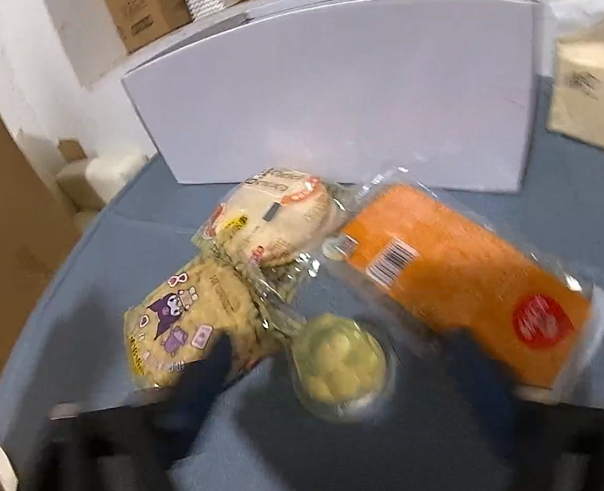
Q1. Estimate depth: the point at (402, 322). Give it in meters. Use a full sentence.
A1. The estimated depth of the point at (402, 322) from the camera is 0.136 meters.

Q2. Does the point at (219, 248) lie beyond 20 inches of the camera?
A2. Nope.

